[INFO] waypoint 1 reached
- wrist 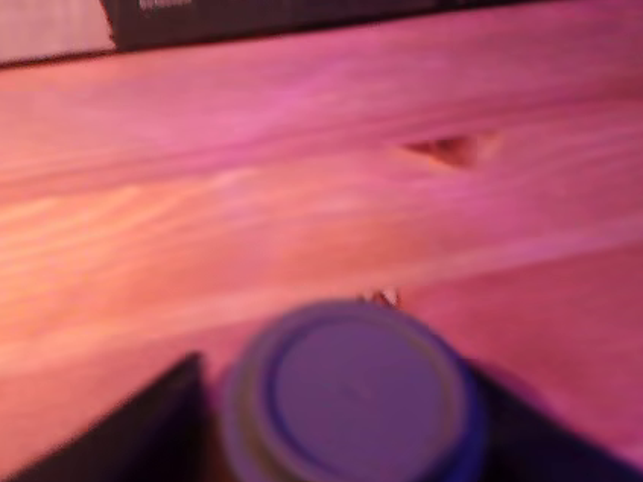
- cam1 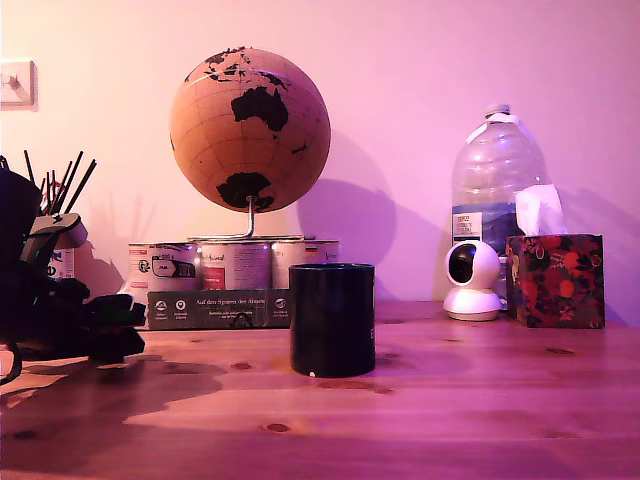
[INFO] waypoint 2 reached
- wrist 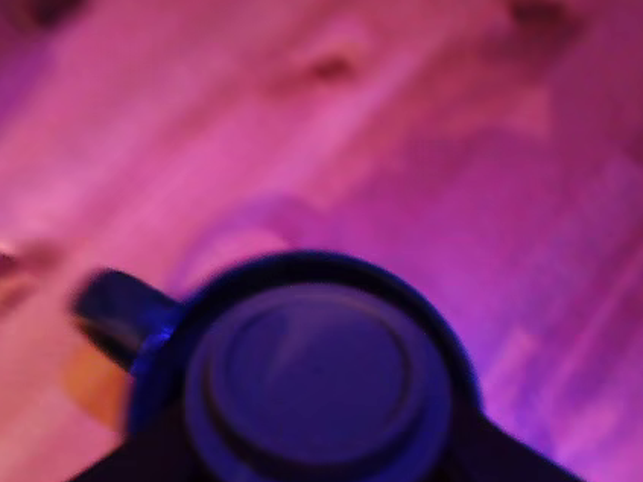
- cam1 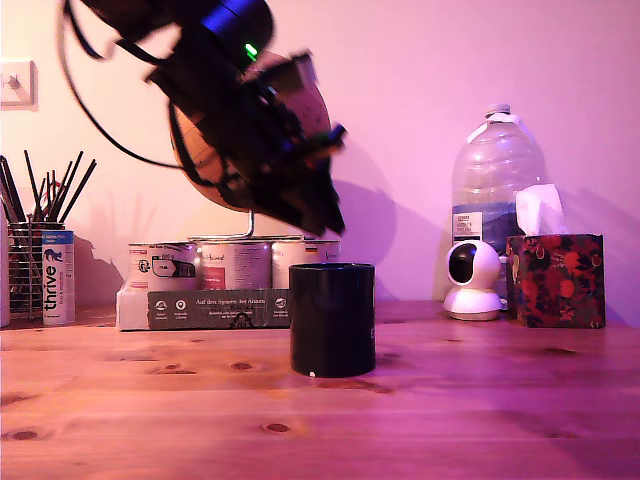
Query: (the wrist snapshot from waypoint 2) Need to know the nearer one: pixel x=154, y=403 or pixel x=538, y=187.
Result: pixel x=154, y=403
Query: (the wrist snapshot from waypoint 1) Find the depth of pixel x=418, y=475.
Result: 8.8cm
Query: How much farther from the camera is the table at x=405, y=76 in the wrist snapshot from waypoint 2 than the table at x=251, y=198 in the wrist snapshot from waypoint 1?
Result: 14.5cm
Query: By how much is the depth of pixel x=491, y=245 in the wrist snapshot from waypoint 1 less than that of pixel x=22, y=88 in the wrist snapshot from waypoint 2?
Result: 12.9cm
